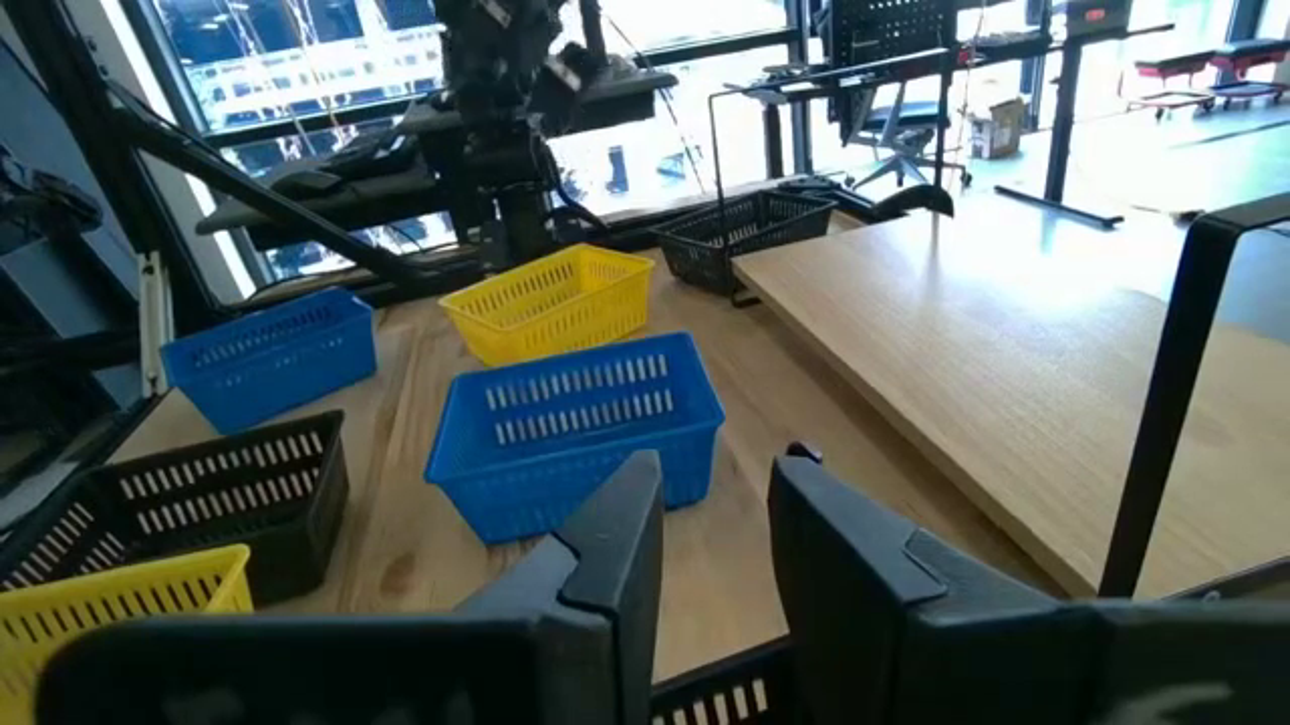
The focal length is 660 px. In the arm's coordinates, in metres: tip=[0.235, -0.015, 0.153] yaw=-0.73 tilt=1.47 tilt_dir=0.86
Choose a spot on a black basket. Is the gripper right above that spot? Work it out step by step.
Black basket: pixel (248, 490)
Where the gripper would land: below the picture
Offset right in the picture ≈ -0.287 m
Offset up in the picture ≈ 0.235 m
Picture right, in the arm's axes = (cos(yaw), sin(yaw)) = (cos(-0.73), sin(-0.73)) = (0.745, -0.667)
Picture up, in the arm's axes = (-sin(yaw), cos(yaw)) = (0.667, 0.745)
Move = offset right × picture right + offset up × picture up = -0.287 × (0.745, -0.667) + 0.235 × (0.667, 0.745) = (-0.057, 0.367) m
Target = tip + move = (0.235, -0.015) + (-0.057, 0.367) = (0.178, 0.352) m
Length of the move = √((-0.057)² + 0.367²) = 0.371 m
Lined up (within 0.02 m)? 0.371 ≥ 0.02, so no
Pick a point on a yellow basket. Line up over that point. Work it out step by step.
Yellow basket: pixel (575, 309)
Where the gripper would land: below the picture
Offset right in the picture ≈ -0.094 m
Offset up in the picture ≈ 0.394 m
Picture right, in the arm's axes = (cos(yaw), sin(yaw)) = (cos(-0.73), sin(-0.73)) = (0.745, -0.667)
Picture up, in the arm's axes = (-sin(yaw), cos(yaw)) = (0.667, 0.745)
Move = offset right × picture right + offset up × picture up = -0.094 × (0.745, -0.667) + 0.394 × (0.667, 0.745) = (0.193, 0.356) m
Target = tip + move = (0.235, -0.015) + (0.193, 0.356) = (0.428, 0.341) m
Length of the move = √(0.193² + 0.356²) = 0.405 m
Already lined up (within 0.02 m)? 0.405 ≥ 0.02, so no
